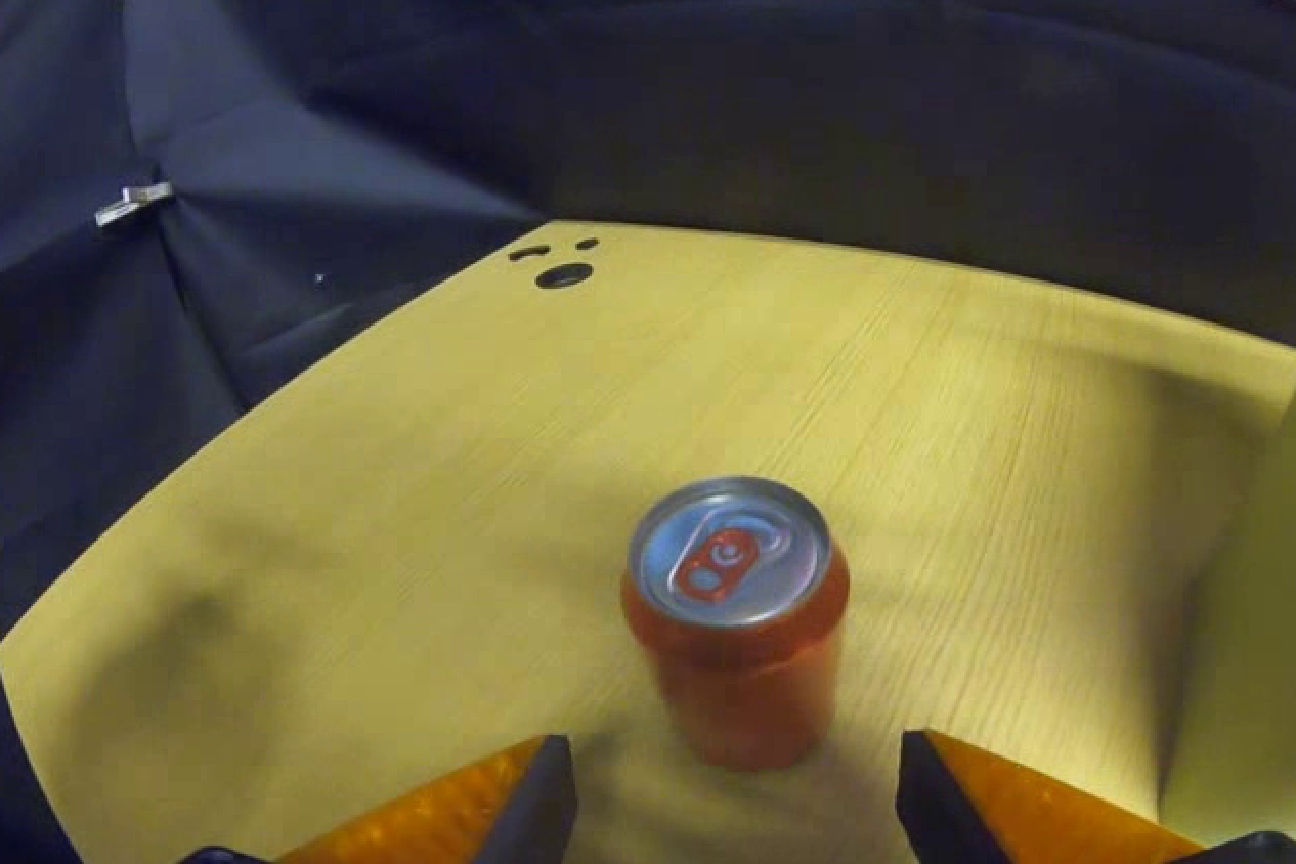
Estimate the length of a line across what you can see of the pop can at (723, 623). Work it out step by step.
True size ≈ 5.3 cm
Edge pixels: (629, 623), (840, 623)
Size in the image = 840 − 629 = 211 px
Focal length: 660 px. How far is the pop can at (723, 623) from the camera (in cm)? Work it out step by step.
Distance from the camera = focal length × true size / size in the image = 660 × 5.3 / 211 = 16.6 cm
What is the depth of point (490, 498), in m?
0.368
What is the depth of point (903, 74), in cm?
37.9
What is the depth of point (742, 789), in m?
0.224
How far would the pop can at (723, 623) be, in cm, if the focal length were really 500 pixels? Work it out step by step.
Distance from the camera = focal length × true size / size in the image = 500 × 5.3 / 211 = 12.6 cm
